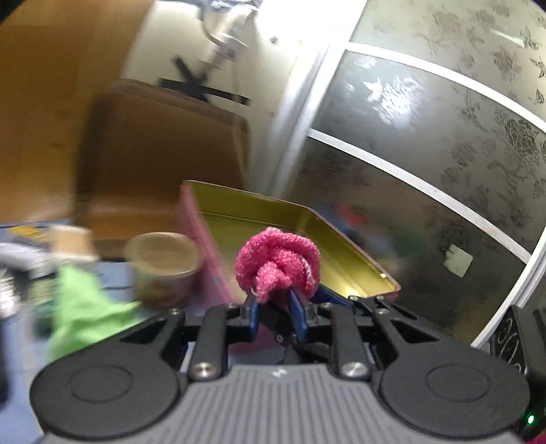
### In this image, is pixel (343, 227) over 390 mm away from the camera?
Yes.

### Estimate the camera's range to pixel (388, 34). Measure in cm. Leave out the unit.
44.7

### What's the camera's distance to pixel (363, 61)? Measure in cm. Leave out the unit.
50.3

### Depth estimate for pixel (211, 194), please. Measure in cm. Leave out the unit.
47.9

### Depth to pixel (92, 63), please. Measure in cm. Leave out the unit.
26.1

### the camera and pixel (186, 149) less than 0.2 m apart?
No.

